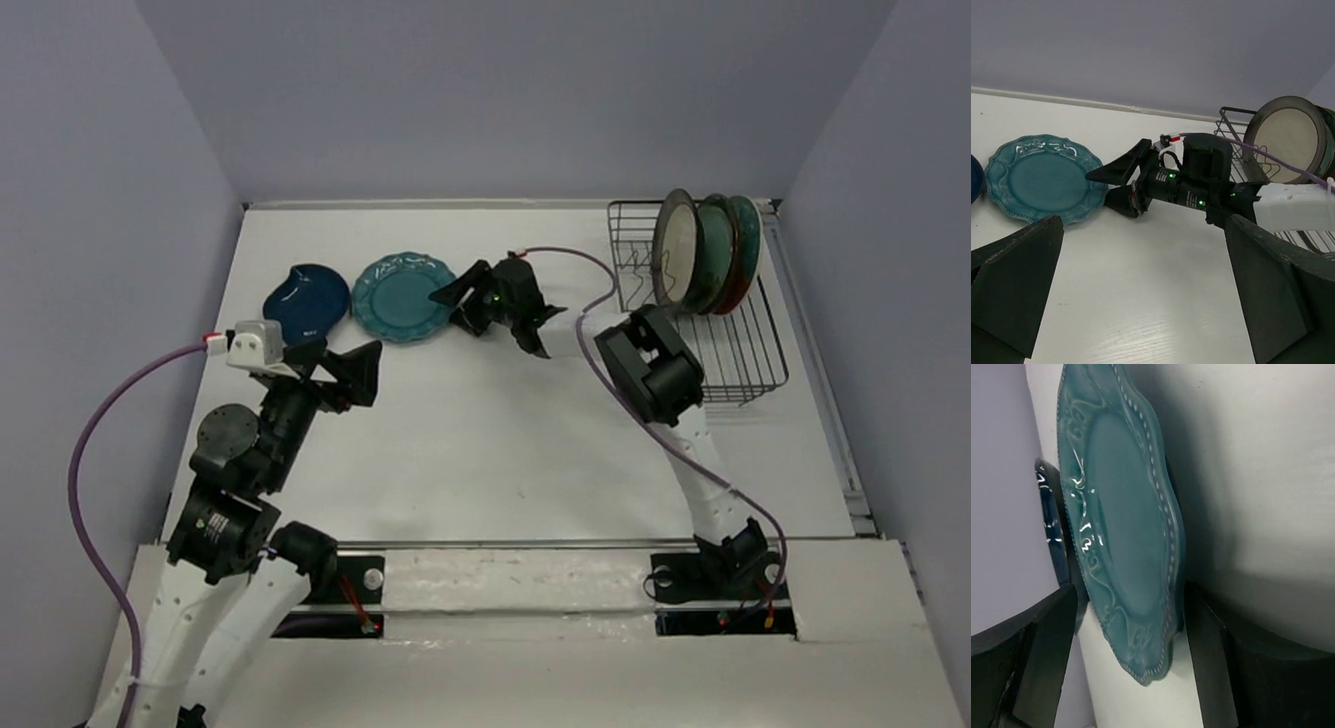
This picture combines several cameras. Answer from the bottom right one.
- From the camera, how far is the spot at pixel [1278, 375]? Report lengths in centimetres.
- around 8.1 cm
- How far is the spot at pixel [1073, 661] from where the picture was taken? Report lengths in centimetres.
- around 60.3 cm
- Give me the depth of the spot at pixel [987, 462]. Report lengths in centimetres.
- around 50.0 cm
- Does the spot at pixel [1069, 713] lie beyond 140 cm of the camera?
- no
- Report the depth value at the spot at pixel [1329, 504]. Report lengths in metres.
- around 0.074 m
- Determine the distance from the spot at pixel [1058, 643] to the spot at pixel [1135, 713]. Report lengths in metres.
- around 0.203 m
